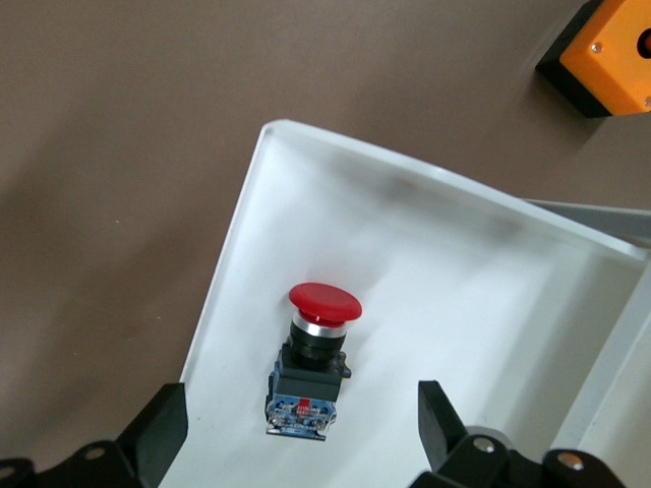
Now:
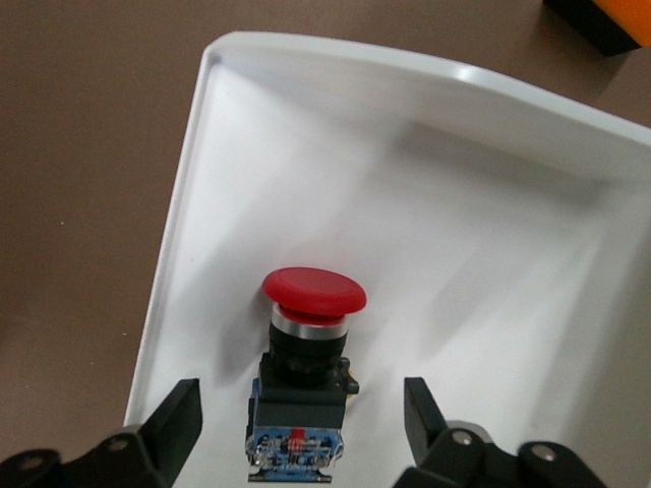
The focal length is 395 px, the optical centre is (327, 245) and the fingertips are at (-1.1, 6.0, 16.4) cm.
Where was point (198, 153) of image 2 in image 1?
[250, 196]
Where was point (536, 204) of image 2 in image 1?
[498, 248]
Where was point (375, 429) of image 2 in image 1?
[361, 404]
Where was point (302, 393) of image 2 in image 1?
[312, 373]
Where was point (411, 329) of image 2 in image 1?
[395, 335]
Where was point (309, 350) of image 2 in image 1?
[318, 344]
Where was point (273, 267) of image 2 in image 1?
[296, 281]
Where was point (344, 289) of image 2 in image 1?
[346, 303]
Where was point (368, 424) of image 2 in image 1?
[356, 400]
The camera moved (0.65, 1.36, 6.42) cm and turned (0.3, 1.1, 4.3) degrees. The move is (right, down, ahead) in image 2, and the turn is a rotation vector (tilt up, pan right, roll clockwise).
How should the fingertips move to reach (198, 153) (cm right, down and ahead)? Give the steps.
Same point in image 1: (250, 196)
Lens distortion: small
With the camera's turn undone = (250, 196) rotated by (-0.3, -1.1, -4.3) degrees = (239, 204)
Shift in y = 204 - 153 = 51 px
Pixels from centre = 204 - 245 = -41 px
Depth = (focal length × move down - pixels from centre × move ahead) / shift = (395 × 1.36 - (-41) × 6.42) / 51 = (537.2 - (-263.22)) / 51 = 800.42 / 51 = 15.7 cm
Right of the camera = (x - centre x) × depth / focal length = (198 - 327) × 15.7 / 395 = -5.1 cm
Down from the camera = (y - centre y) × depth / focal length = (153 - 245) × 15.7 / 395 = -3.7 cm
Offset = (right, down, depth) - fingertips = (-5.1, -3.7, 15.7) - (-1.1, 6.0, 16.4) = (-4.0, -9.7, -0.7) cm
Would the fingertips close on that exact spot? no
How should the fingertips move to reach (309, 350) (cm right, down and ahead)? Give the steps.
Same point in image 1: (318, 344)
Lens distortion: small
With the camera's turn undone = (318, 344) rotated by (-0.3, -1.1, -4.3) degrees = (318, 347)
Shift in x = 318 - 309 = 9 px, too small to triangulate
Depth by eye ≈ 14.4 cm
Right of the camera = (x - centre x) × depth / focal length = (309 - 327) × 14.4 / 395 = -0.7 cm
Down from the camera = (y - centre y) × depth / focal length = (350 - 245) × 14.4 / 395 = 3.8 cm
Offset = (right, down, depth) - fingertips = (-0.7, 3.8, 14.4) - (-1.1, 6.0, 16.4) = (0.4, -2.2, -2.0) cm
Would the fingertips close on that exact spot? no
